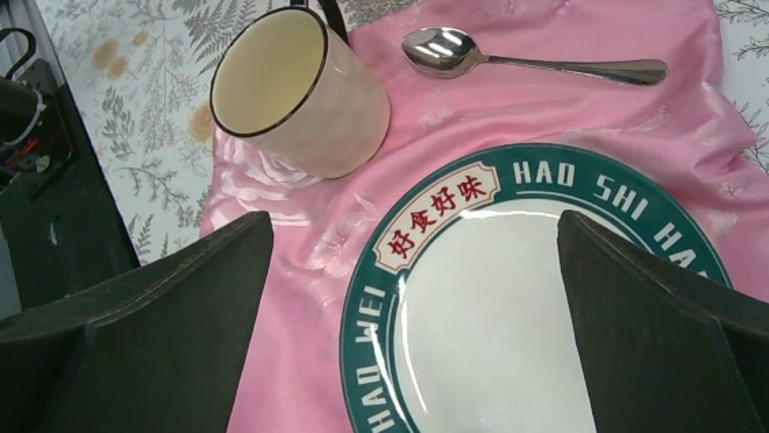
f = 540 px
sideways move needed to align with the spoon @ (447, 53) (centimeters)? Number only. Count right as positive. 2.0
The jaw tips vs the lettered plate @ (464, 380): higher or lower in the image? higher
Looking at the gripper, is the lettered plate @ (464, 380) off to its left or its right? right
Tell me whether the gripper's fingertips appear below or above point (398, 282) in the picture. above
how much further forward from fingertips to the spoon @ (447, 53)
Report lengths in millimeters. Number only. 202
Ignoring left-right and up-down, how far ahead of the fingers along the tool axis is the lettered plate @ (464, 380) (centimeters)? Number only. 0.8
